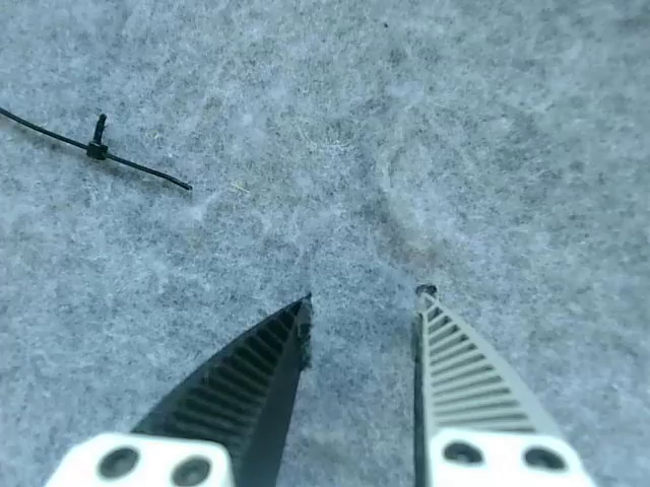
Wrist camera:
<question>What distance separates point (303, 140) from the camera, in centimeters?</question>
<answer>Looks like 15.7 cm.</answer>
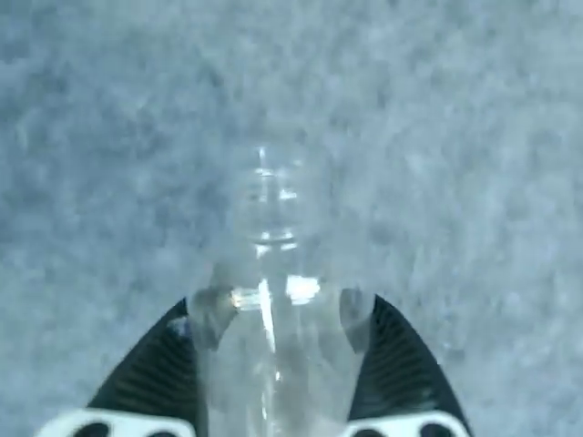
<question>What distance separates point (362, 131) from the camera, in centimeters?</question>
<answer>Looks like 11.9 cm.</answer>
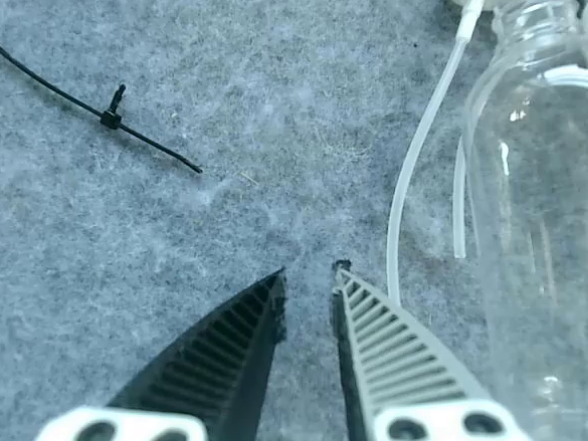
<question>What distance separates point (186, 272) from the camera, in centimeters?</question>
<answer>Looks like 14.1 cm.</answer>
